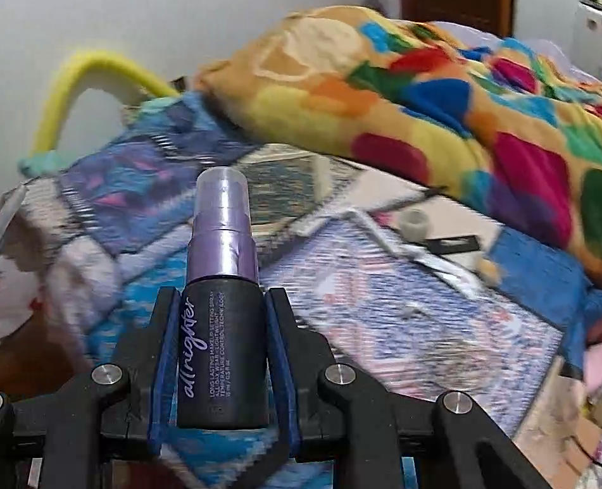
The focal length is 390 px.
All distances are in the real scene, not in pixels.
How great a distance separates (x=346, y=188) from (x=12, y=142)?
1.076 meters

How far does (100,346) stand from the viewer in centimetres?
43.0

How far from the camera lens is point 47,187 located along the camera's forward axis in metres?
0.561

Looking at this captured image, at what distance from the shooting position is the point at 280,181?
22.50 inches

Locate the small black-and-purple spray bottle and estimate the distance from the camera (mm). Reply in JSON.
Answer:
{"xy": [222, 298], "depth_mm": 107}

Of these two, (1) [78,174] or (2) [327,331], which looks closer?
(2) [327,331]

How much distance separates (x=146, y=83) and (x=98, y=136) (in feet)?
0.857

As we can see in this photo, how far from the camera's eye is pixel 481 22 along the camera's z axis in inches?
86.30

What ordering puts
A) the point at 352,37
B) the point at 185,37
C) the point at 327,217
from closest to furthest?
the point at 327,217
the point at 352,37
the point at 185,37

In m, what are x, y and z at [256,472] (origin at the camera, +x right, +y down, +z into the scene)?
(-0.033, 0.233, 0.348)

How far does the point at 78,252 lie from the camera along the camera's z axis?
0.444m

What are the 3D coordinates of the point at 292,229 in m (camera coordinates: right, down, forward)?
(-0.010, -0.018, 0.494)

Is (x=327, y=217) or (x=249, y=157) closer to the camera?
(x=327, y=217)

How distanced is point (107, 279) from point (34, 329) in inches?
28.13

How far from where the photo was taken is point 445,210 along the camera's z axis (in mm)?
498

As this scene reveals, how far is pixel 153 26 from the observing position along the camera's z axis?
3.954 ft

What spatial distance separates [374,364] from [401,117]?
408mm

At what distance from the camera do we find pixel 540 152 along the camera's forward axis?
49.5 cm
